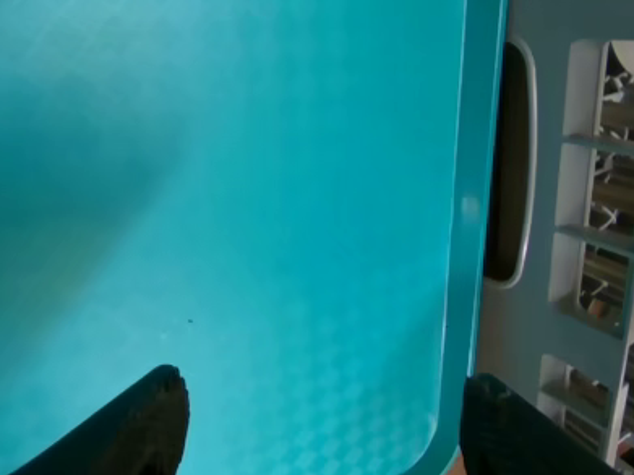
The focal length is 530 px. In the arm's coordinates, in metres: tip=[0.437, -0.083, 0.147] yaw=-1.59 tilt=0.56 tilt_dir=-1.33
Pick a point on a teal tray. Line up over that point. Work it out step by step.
Teal tray: pixel (153, 114)
Spot straight below the gripper: (134, 189)
Gap right in the picture ≈ 0.010 m
Gap up in the picture ≈ 0.030 m
Picture right, in the arm's axes = (cos(yaw), sin(yaw)) = (cos(-1.59), sin(-1.59)) = (-0.019, -1.000)
Picture up, in the arm's axes = (-sin(yaw), cos(yaw)) = (1.000, -0.019)
Move = gap right × picture right + gap up × picture up = 0.010 × (-0.019, -1.000) + 0.030 × (1.000, -0.019) = (0.030, -0.011) m
Target = tip + move = (0.437, -0.083) + (0.030, -0.011) = (0.467, -0.094) m
Length of the move = √(0.030² + (-0.011)²) = 0.032 m
Lined up before the move (within 0.02 m)? 0.032 ≥ 0.02, so no
